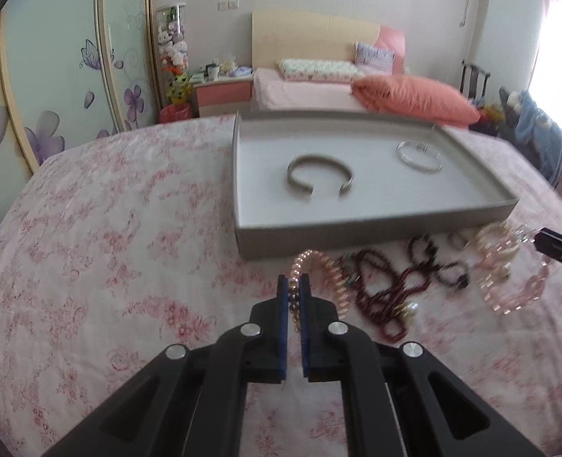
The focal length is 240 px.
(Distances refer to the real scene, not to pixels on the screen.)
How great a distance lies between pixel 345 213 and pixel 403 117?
233 millimetres

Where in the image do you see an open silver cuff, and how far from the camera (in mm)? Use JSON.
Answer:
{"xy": [319, 176], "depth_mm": 243}

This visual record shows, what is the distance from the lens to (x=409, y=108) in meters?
0.977

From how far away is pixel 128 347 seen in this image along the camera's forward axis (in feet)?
0.402

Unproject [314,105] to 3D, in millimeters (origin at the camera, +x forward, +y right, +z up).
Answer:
(1185, 178, 666)

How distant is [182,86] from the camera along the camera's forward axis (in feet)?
5.223

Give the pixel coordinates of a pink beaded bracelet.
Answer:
(325,276)

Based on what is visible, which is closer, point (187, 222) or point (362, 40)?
point (187, 222)

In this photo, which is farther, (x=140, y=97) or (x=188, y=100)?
(x=188, y=100)

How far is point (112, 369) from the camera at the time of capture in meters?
0.110

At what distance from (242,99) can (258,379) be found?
1953 mm

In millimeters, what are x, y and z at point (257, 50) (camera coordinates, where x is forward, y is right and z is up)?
(1614, -215, 1478)

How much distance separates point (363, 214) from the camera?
20.8 cm

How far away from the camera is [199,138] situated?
0.304m

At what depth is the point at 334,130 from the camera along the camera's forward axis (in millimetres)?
313

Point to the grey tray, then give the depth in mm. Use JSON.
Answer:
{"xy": [372, 238], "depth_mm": 176}

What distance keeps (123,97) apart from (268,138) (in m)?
1.502

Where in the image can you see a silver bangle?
(418, 154)

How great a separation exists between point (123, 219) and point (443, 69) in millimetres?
3202

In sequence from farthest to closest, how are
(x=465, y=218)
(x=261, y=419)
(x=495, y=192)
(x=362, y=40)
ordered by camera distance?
(x=362, y=40) > (x=495, y=192) > (x=465, y=218) > (x=261, y=419)

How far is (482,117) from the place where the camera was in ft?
4.756
